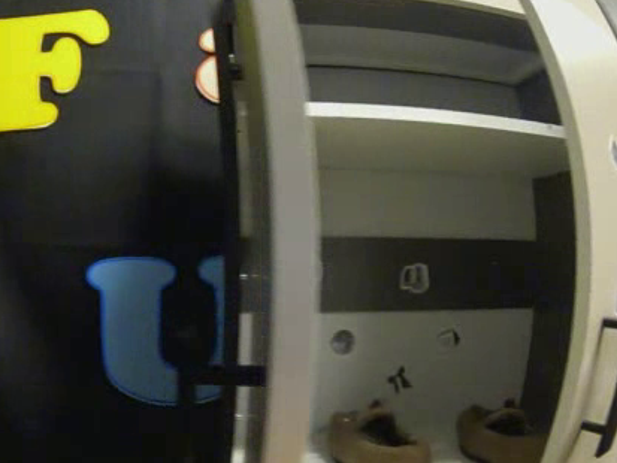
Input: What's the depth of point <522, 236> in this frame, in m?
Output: 0.791 m
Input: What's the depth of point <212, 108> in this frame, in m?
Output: 0.944 m
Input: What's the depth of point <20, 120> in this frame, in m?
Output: 0.833 m
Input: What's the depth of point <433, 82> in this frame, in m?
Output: 0.783 m
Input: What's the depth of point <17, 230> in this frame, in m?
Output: 0.812 m
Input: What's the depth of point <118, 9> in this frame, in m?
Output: 0.919 m
